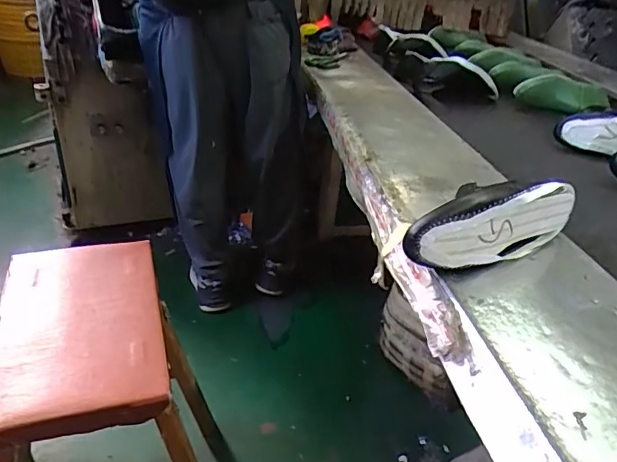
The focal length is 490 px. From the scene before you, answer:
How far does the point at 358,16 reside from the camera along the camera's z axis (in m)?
2.286

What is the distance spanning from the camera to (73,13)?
57.34 inches

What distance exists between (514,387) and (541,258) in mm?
264

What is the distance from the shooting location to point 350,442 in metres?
1.170

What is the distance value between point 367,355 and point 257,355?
1.030 ft

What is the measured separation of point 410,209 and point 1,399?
0.598 meters

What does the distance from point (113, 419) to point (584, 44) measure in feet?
7.726

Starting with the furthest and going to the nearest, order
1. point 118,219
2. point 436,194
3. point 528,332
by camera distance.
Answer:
point 118,219, point 436,194, point 528,332

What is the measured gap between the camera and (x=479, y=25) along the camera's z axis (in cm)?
232.6

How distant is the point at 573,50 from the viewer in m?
2.104

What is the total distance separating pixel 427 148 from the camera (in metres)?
0.960

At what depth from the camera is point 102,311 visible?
739 mm

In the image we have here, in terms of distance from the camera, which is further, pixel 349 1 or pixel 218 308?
pixel 349 1

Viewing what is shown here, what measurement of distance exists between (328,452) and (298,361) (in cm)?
27.3

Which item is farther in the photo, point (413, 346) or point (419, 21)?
point (419, 21)

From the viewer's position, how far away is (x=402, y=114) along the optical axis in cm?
110.3

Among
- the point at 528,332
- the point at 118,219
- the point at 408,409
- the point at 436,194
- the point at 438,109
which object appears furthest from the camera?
the point at 118,219

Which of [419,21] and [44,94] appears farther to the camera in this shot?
[419,21]

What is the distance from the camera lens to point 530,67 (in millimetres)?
1752

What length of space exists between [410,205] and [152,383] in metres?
0.445

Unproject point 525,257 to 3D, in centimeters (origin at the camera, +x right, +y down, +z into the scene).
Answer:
(28.2, 3.5, 64.1)

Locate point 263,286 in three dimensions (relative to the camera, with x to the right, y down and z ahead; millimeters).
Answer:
(-141, 177, 1558)

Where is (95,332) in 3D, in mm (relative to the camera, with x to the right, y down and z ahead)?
(-302, 145, 699)
